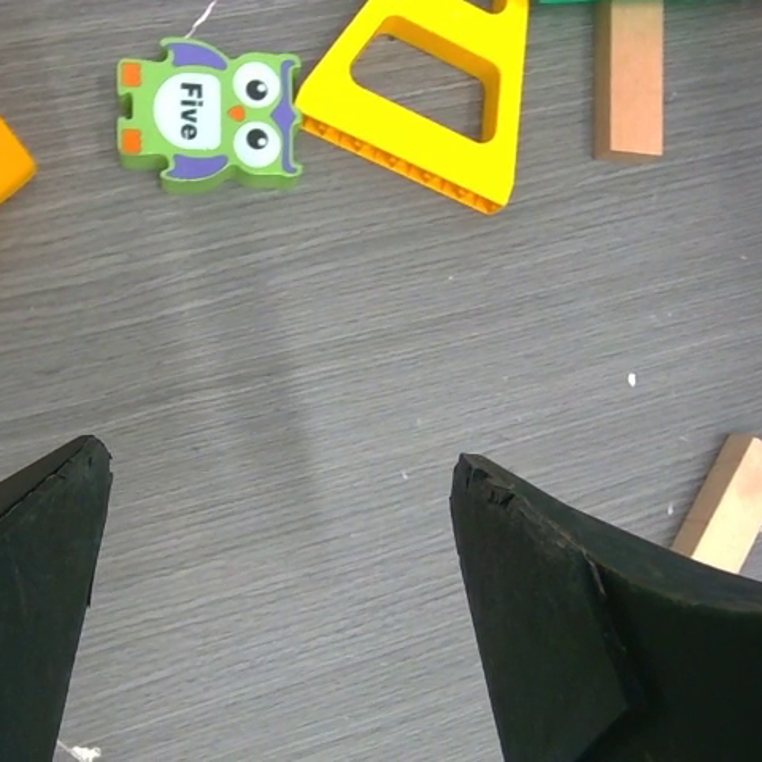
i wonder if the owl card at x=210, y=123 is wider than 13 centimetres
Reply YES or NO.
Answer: NO.
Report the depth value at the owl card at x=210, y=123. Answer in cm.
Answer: 25.7 centimetres.
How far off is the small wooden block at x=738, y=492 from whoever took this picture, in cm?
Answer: 29.9 centimetres.
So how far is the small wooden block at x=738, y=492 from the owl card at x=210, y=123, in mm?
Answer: 274 millimetres.
